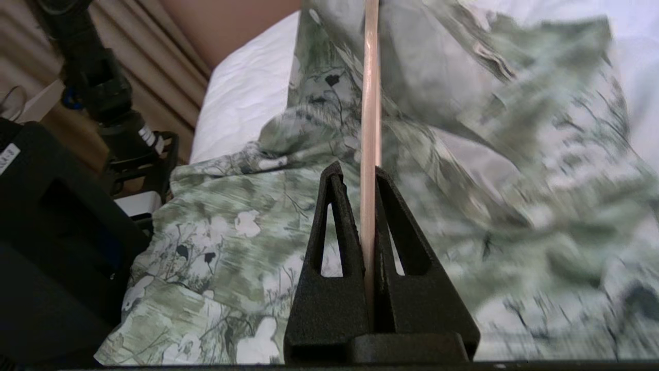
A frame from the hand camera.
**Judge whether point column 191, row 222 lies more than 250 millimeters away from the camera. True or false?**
True.

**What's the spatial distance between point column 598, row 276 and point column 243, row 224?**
~34.6 centimeters.

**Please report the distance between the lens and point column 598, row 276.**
~19.2 centimeters.

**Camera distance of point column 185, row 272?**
~40.0 centimeters.

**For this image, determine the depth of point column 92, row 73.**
~53.9 centimeters.

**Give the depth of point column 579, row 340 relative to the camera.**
~18.3 centimeters.

